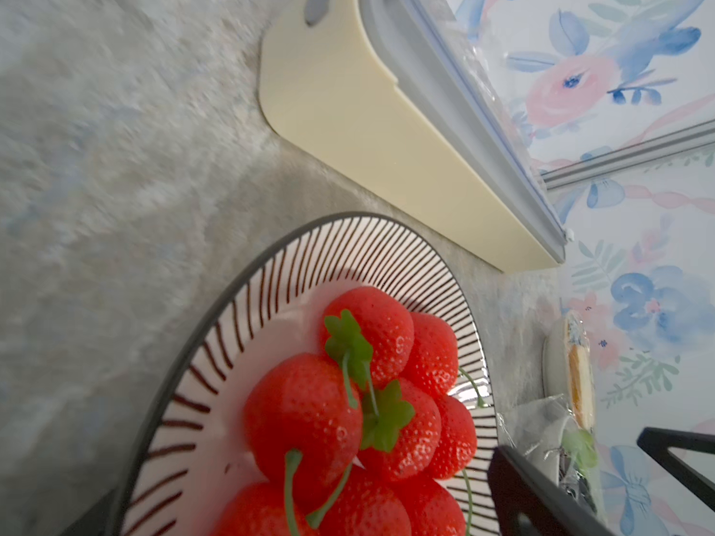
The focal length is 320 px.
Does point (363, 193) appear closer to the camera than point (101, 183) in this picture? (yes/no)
no
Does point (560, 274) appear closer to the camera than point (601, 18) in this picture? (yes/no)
no
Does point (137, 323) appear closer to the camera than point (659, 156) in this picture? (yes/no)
yes
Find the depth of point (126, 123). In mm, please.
97 mm
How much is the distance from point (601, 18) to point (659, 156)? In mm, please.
357 mm
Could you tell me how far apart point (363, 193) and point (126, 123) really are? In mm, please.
122 mm
